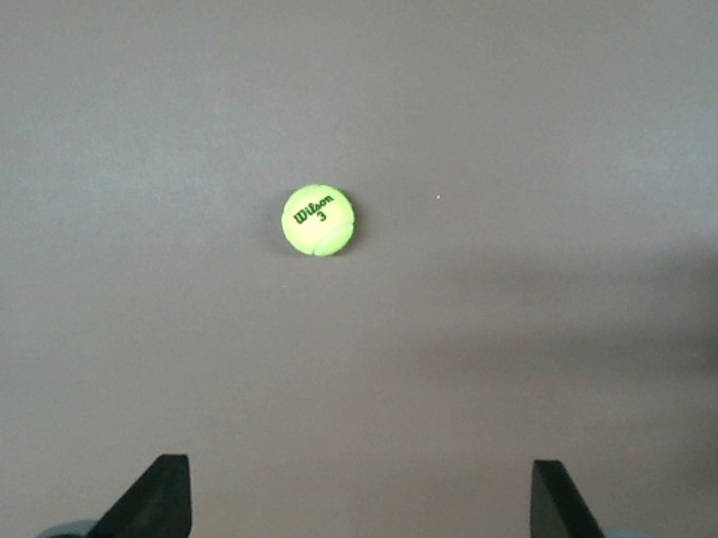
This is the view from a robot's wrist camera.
How much more must the gripper move forward for its fingers to be level with the tennis ball at x=319, y=211? Round it.
The forward offset of the tennis ball at x=319, y=211 from the gripper's fingertips along the tool axis is 38cm.
Left or right of the claw is the tennis ball at x=319, y=211?
Relative to the gripper, the tennis ball at x=319, y=211 is on the left.
Gripper vs the tennis ball at x=319, y=211 in the camera picture: move up or move down to point straight at it?
Going by the hand-eye camera, the hand must shift toward the tennis ball at x=319, y=211 up.
